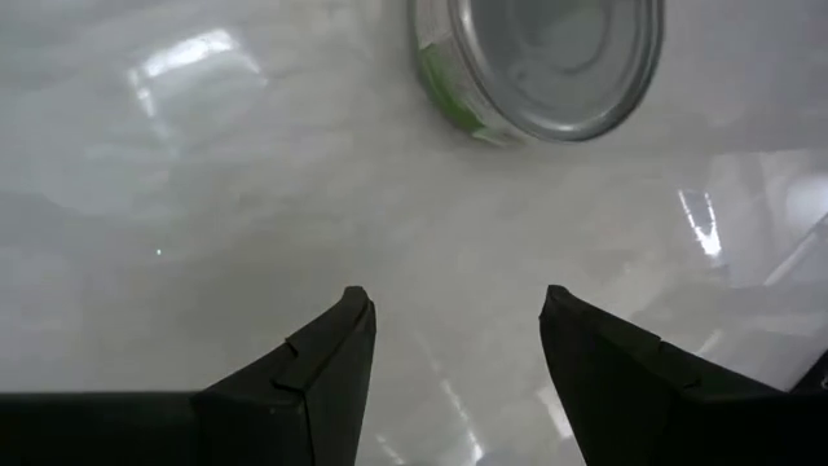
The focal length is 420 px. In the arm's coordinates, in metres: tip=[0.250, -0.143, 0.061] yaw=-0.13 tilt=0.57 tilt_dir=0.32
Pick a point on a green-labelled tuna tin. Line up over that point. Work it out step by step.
Green-labelled tuna tin: pixel (536, 65)
Where the gripper would land: (374, 275)
Offset right in the picture ≈ 0.042 m
Offset up in the picture ≈ 0.071 m
Picture right, in the arm's axes = (cos(yaw), sin(yaw)) = (cos(-0.13), sin(-0.13)) = (0.992, -0.130)
Picture up, in the arm's axes = (-sin(yaw), cos(yaw)) = (0.130, 0.992)
Move = offset right × picture right + offset up × picture up = 0.042 × (0.992, -0.130) + 0.071 × (0.130, 0.992) = (0.051, 0.065) m
New position = tip + move = (0.250, -0.143) + (0.051, 0.065) = (0.301, -0.078) m
Length of the move = √(0.051² + 0.065²) = 0.083 m
Lined up before the move (within 0.02 m)? 0.083 ≥ 0.02, so no
